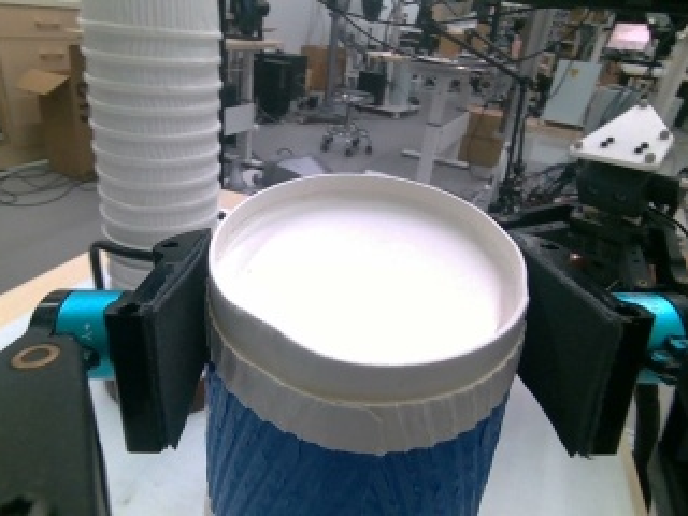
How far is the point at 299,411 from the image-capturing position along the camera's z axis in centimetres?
7.2

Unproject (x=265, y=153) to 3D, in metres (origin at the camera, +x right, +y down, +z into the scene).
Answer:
(-0.536, -0.707, 3.139)

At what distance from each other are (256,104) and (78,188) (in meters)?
1.883

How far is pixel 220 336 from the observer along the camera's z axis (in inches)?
3.17

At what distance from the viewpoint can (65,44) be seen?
98.19 inches

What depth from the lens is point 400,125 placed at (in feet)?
14.571

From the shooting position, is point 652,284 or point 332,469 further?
point 652,284

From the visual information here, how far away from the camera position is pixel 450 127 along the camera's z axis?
2.912 m

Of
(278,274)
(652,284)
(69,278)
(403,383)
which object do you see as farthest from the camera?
(69,278)

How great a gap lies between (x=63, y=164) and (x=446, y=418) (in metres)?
2.806

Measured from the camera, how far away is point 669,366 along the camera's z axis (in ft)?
0.256

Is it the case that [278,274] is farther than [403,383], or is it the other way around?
[278,274]

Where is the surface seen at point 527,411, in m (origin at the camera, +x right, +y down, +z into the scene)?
(0.148, 0.125, 0.388)

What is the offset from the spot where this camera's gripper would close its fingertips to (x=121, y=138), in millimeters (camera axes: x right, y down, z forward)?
(-127, -75, 140)

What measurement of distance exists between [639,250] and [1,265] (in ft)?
6.218

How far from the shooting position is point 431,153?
9.044 ft

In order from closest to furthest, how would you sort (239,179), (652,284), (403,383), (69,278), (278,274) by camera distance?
(403,383)
(278,274)
(652,284)
(69,278)
(239,179)

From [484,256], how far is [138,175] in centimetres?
22.7

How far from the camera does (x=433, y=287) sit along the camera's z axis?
92 mm

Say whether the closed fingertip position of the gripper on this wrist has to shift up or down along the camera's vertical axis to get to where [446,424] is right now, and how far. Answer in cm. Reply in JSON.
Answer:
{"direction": "down", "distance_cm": 1.9}

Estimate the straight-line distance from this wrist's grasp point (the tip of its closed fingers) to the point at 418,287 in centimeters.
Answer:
2.5

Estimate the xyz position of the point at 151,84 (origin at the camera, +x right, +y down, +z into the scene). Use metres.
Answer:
(-0.103, -0.093, 0.243)

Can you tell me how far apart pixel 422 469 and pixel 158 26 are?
9.61 inches

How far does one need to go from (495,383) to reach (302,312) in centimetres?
3.5

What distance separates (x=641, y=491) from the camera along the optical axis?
0.333 metres

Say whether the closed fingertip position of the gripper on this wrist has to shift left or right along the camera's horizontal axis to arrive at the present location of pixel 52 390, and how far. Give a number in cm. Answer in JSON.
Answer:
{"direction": "left", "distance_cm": 4.0}

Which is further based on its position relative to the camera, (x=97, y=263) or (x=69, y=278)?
(x=69, y=278)
